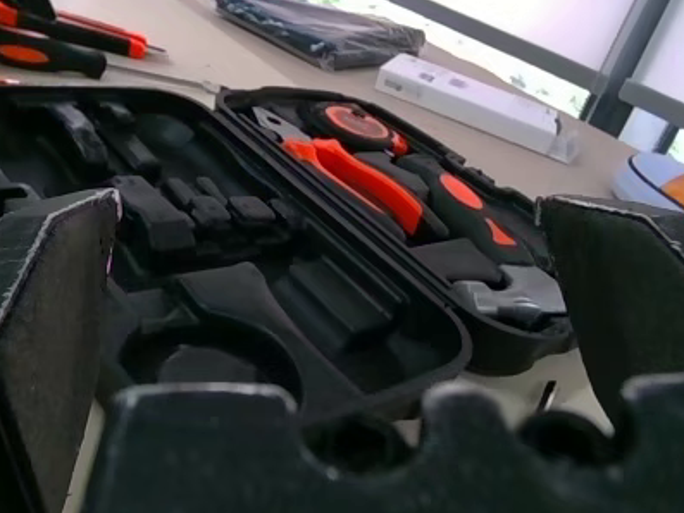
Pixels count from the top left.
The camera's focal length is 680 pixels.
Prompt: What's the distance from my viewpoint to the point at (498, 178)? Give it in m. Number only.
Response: 0.535

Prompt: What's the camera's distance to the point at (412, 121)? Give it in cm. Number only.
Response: 59.6

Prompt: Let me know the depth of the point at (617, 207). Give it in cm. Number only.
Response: 8.8

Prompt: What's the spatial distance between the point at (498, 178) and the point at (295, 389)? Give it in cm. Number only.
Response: 35.3

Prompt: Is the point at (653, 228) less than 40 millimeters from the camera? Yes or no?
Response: no

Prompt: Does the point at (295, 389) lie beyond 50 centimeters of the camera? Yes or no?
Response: no

